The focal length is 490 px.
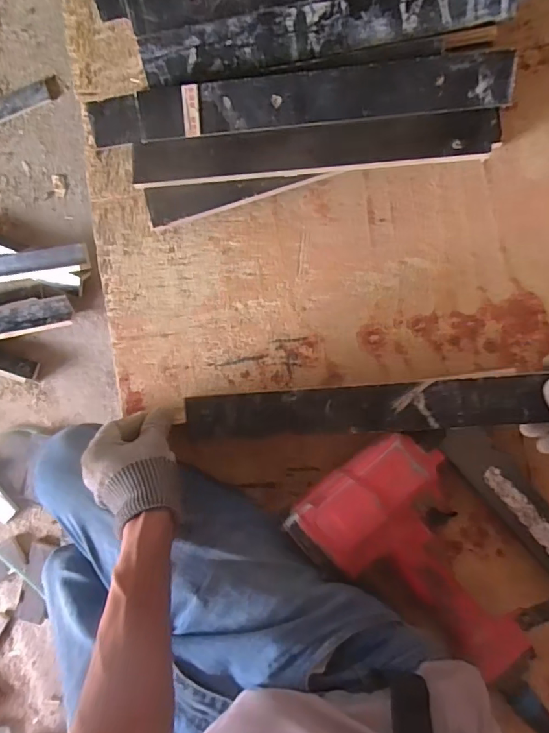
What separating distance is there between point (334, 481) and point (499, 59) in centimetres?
43.2

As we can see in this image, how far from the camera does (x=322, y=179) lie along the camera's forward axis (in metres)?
0.544

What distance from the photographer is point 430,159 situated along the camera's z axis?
20.91 inches

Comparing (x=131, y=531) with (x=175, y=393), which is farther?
(x=175, y=393)

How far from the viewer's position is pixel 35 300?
124.8 cm

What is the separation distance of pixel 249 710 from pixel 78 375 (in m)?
1.063

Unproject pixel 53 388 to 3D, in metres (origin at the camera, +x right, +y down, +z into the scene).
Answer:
(-0.593, 0.058, 1.293)

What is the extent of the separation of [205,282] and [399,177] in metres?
0.244

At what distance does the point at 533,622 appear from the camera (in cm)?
48.0

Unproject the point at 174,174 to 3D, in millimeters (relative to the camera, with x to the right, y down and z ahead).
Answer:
(-111, -212, 539)

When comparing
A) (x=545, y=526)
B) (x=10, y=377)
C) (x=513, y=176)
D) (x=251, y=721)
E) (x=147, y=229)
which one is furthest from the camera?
(x=10, y=377)

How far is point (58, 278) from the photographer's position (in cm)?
126.5

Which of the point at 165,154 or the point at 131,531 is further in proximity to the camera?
the point at 165,154

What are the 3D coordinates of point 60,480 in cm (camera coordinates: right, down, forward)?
(-23.3, 12.5, 52.5)

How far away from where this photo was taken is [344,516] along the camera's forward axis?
467 millimetres

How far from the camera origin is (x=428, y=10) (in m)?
0.491

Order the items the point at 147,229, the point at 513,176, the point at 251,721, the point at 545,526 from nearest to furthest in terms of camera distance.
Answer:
1. the point at 251,721
2. the point at 545,526
3. the point at 513,176
4. the point at 147,229

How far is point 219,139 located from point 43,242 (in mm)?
974

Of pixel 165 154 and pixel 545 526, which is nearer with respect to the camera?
pixel 545 526

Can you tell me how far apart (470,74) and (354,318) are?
0.258 m

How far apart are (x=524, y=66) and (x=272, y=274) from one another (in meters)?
0.346

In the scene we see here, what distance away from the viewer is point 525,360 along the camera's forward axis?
52.5 cm

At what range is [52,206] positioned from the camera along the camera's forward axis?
132.2 cm
